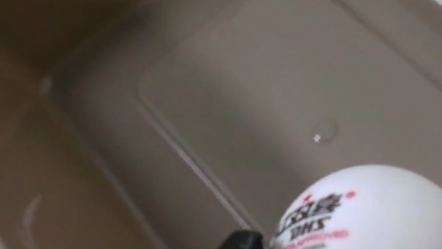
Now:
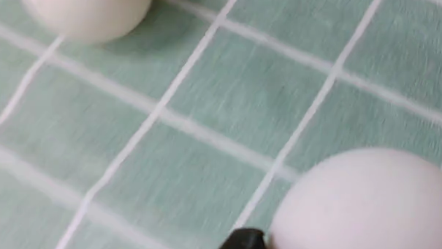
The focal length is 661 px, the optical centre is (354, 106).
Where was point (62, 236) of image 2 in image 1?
out of view
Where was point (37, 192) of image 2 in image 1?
out of view
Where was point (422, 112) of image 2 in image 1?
out of view
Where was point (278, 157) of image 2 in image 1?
out of view
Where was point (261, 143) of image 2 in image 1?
out of view
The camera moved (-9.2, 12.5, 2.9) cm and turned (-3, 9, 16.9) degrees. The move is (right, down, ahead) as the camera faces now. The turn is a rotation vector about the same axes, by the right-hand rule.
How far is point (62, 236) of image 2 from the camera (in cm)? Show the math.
Match in image 1: out of view, so can't triangulate
Depth by eye ≈ 19.9 cm
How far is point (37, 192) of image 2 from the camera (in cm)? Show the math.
Match in image 1: out of view, so can't triangulate
Depth by eye ≈ 20.5 cm
